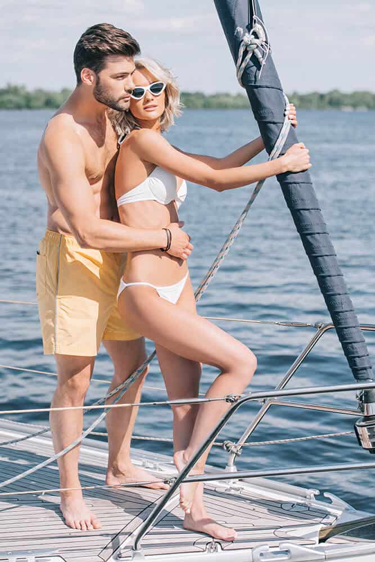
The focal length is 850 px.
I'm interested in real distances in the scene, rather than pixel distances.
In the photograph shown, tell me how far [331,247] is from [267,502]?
1495 millimetres

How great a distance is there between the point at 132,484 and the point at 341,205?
948 inches

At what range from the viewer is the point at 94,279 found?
14.1 feet

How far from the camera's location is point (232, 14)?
3936 mm

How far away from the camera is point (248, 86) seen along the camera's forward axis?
3.97 metres

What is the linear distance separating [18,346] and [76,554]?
321 inches

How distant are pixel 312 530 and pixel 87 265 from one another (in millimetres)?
1699

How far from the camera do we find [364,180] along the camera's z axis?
35781mm

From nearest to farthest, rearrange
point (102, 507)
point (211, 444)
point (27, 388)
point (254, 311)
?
point (211, 444), point (102, 507), point (27, 388), point (254, 311)

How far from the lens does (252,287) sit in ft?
50.0

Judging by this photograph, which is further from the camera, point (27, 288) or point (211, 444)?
point (27, 288)

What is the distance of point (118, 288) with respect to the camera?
14.5ft

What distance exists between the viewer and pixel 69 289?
423 centimetres

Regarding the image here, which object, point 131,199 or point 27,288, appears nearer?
point 131,199

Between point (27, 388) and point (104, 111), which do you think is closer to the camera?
point (104, 111)

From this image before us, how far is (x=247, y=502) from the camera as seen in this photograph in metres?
4.58

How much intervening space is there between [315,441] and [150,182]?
474 centimetres

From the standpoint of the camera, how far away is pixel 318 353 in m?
10.8

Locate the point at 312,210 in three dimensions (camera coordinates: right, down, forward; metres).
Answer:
(0.58, -0.33, 3.99)

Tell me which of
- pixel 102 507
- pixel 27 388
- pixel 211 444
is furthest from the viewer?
pixel 27 388

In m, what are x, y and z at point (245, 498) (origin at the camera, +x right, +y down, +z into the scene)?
(0.32, 1.19, 4.65)

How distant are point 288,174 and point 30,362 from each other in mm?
7706

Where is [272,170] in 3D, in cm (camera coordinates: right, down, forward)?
(40, -51, 395)
